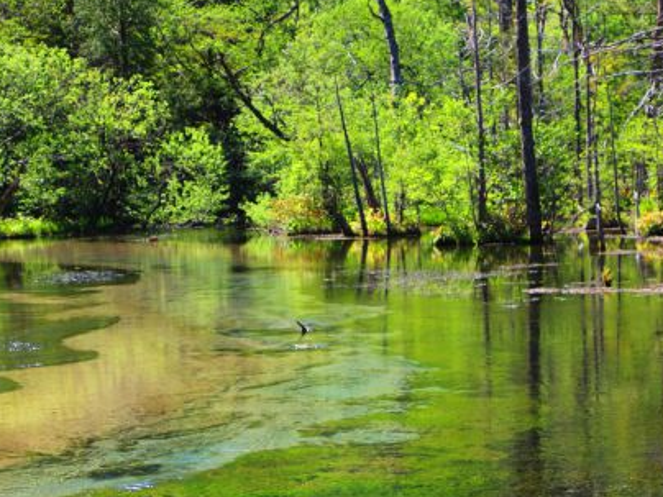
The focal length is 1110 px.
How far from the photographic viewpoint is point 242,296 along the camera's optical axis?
2031 cm

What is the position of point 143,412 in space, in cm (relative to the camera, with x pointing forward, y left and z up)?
(1033, 173, -152)

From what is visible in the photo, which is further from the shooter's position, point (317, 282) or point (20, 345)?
point (317, 282)

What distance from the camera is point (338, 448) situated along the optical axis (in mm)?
8648

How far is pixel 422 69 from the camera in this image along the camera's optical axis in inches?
1863

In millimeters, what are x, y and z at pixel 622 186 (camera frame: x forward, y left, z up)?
(39461, -10534, 2257)

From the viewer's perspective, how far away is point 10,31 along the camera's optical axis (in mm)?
49981

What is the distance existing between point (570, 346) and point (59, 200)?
35.5 metres

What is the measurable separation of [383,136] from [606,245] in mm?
9719

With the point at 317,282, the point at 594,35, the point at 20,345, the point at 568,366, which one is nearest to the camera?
the point at 568,366

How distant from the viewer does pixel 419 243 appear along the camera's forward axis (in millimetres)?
32779

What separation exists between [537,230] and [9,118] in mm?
23934

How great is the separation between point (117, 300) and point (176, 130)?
103 ft

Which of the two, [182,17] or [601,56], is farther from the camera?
[182,17]

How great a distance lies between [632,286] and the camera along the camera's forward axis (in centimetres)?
1863

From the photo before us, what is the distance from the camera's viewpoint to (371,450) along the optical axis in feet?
28.0

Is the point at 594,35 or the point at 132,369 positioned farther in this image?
the point at 594,35

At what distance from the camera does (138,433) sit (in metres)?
9.48

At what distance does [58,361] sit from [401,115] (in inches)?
953

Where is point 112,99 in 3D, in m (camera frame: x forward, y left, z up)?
(46.44, 9.07, 6.20)

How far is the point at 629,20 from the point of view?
1800 inches

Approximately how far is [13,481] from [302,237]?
30571 millimetres

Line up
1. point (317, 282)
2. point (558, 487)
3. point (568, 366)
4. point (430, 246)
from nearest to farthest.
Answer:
point (558, 487)
point (568, 366)
point (317, 282)
point (430, 246)
